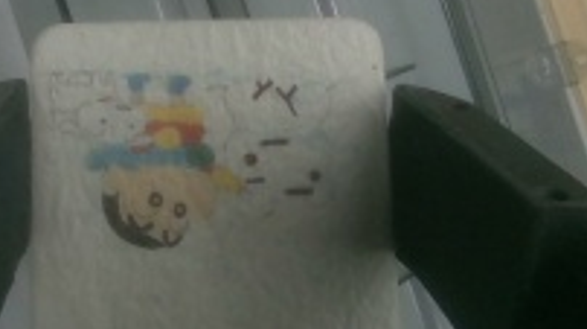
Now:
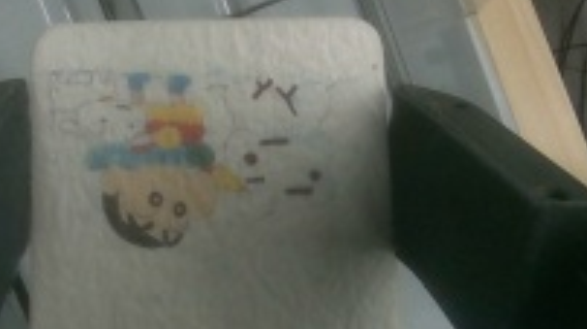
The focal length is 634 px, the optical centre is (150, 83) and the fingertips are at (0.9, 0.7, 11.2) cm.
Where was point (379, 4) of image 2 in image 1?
[490, 78]
